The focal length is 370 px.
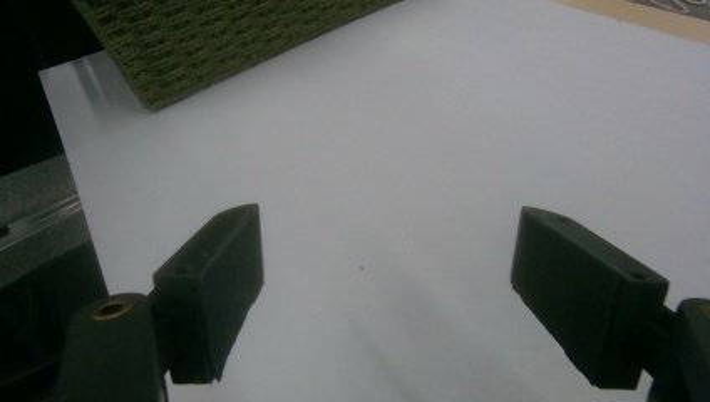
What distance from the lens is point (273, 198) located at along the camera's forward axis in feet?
0.85

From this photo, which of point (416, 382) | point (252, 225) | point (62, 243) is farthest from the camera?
point (62, 243)

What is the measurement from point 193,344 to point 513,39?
39.7cm

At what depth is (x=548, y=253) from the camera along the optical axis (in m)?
0.09

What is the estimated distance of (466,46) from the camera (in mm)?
362

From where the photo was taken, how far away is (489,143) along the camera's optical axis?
271 millimetres

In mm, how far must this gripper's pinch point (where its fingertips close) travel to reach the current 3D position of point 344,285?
107

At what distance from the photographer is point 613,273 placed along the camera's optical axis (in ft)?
0.22

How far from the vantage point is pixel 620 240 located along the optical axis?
8.18 inches

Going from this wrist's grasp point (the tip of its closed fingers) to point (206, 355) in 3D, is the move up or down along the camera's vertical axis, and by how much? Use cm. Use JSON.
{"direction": "down", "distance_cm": 2.3}

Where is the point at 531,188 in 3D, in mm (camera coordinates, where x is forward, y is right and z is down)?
(239, 117, -8)

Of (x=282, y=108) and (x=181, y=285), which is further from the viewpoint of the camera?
(x=282, y=108)

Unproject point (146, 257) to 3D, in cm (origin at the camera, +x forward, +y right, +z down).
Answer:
(23.8, -13.6, 3.7)

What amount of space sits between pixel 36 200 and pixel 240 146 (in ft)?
4.32

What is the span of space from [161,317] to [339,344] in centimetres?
13.6

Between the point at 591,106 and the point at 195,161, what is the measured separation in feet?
1.04

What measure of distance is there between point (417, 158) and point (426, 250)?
0.08m

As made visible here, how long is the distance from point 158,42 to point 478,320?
1.086 ft

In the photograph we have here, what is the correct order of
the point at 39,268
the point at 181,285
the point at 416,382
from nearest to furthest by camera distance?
the point at 181,285 → the point at 416,382 → the point at 39,268

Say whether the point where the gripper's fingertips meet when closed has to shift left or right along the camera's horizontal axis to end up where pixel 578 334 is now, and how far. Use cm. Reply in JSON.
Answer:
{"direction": "right", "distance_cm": 3.8}

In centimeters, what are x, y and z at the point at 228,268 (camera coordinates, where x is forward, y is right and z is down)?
(7.8, -2.7, 1.5)

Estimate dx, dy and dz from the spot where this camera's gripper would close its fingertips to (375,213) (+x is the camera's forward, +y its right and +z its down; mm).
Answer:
(128, 5, 2)

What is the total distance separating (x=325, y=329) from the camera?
19.5 centimetres

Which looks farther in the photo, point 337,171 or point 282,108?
point 282,108

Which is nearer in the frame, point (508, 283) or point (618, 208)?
point (508, 283)

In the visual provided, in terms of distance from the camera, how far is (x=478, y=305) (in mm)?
193

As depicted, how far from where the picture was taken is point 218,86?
36.1 centimetres
